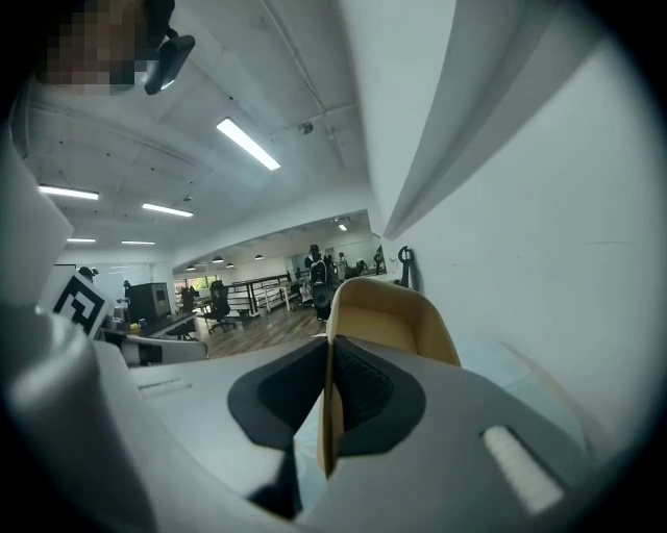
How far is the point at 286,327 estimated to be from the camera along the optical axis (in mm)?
2978

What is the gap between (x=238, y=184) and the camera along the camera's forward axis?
3151 mm

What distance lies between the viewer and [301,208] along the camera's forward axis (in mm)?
3519

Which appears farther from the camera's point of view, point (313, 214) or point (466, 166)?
point (313, 214)

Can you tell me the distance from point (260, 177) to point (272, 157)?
4.126 ft

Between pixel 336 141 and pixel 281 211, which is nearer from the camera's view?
pixel 336 141

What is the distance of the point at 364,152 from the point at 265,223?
283.7cm

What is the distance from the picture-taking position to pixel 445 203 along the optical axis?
0.68 m

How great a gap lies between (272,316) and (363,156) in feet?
13.94

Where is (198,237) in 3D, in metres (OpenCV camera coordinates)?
(-4.710, -0.889, 4.430)

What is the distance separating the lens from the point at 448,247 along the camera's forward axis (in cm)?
74.6

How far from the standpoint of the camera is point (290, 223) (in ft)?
11.81

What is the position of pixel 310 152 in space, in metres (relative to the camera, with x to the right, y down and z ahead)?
(-0.451, -2.050, 2.537)

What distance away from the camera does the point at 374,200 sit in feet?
10.12

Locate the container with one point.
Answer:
(392, 311)

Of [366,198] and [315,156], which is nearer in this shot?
[315,156]

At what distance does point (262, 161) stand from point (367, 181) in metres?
2.10

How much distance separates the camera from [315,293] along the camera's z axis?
3.00 metres
